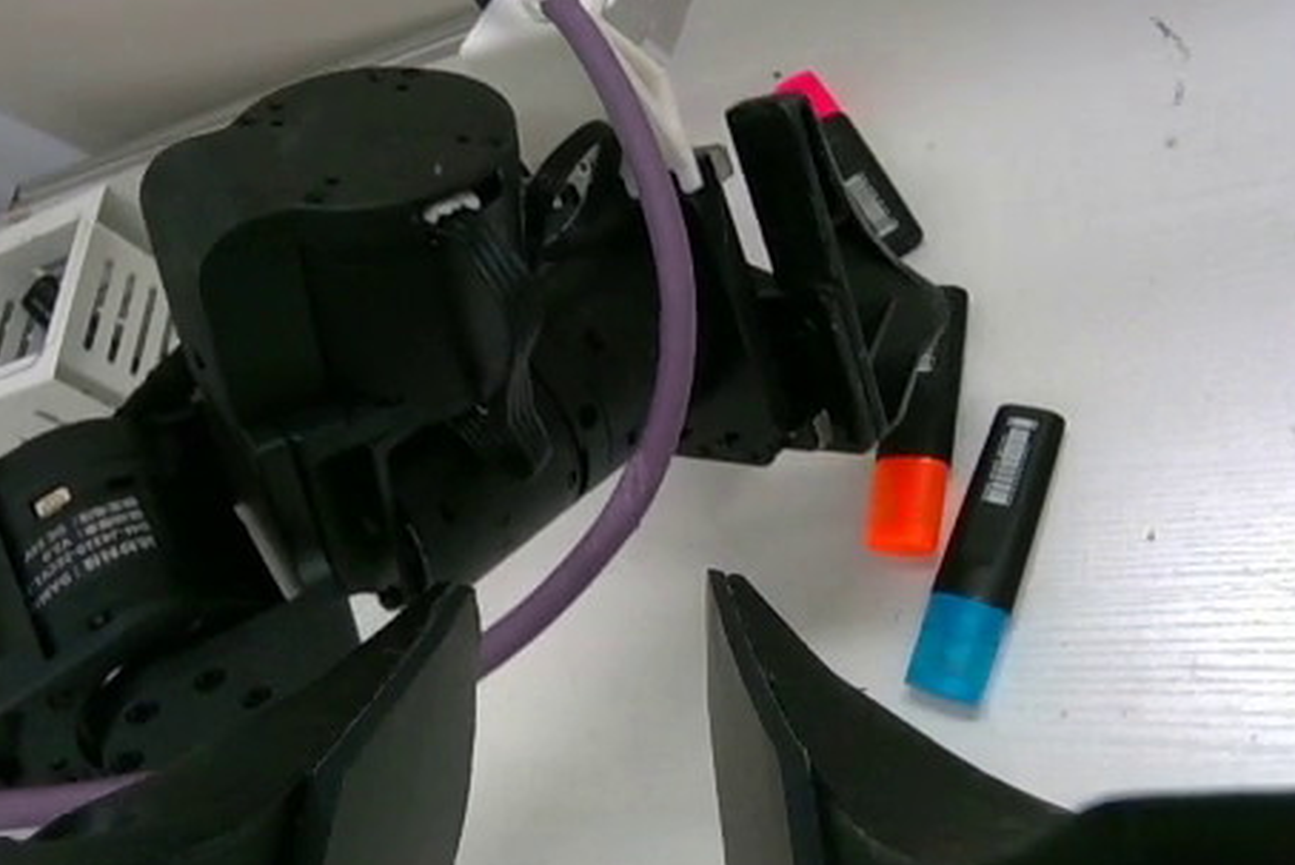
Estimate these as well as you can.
(1) Length of the blue-capped highlighter @ (996, 532) (longest side)? Answer in meters. A rough figure will do.
Solution: 0.10
(2) What distance is there between the orange highlighter @ (919, 446) and the blue-capped highlighter @ (996, 532)? Answer in meters. A rough figure will do.
Solution: 0.04
